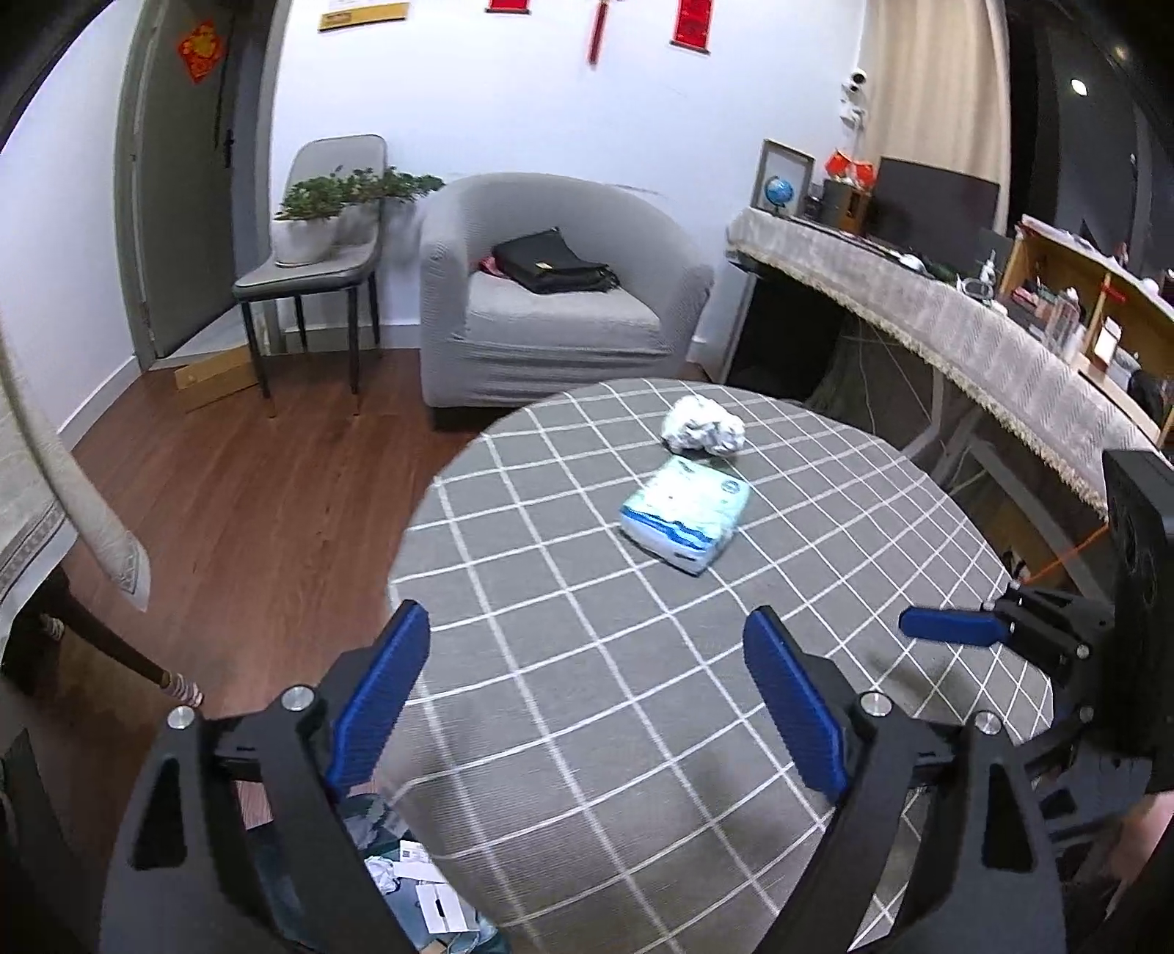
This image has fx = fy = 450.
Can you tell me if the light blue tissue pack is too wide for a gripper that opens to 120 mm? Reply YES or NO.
NO

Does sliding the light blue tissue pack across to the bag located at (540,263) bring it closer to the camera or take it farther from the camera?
farther

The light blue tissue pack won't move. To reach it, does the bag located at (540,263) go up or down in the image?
down

